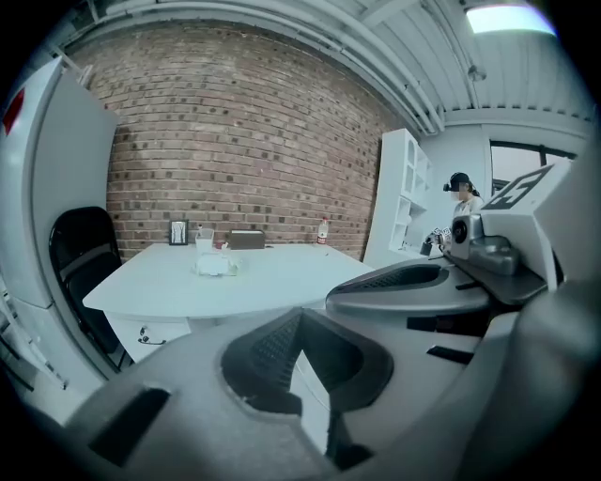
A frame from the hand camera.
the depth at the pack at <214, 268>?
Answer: 44.1 centimeters
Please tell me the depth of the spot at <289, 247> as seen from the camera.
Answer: 93.3 centimeters
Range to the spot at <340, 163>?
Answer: 106.6 centimeters
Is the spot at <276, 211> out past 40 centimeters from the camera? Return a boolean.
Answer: true
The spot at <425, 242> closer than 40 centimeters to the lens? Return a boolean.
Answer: false
